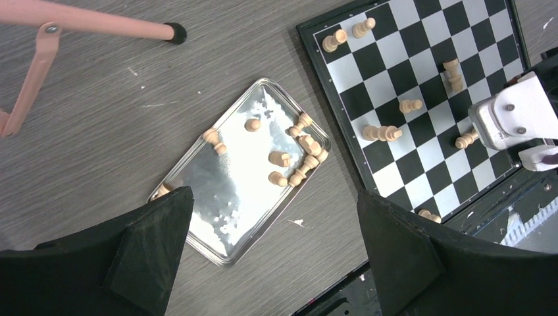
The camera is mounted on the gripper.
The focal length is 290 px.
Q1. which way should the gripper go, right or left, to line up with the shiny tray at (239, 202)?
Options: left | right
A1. left

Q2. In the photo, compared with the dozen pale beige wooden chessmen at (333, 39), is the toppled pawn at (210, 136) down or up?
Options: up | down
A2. down

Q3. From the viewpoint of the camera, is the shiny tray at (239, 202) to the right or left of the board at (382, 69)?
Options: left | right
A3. left

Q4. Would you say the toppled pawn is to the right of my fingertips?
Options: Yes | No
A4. No

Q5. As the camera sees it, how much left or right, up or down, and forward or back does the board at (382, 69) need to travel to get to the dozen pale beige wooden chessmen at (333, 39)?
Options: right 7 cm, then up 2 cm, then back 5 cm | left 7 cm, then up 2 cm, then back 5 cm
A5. left 7 cm, then up 2 cm, then back 5 cm

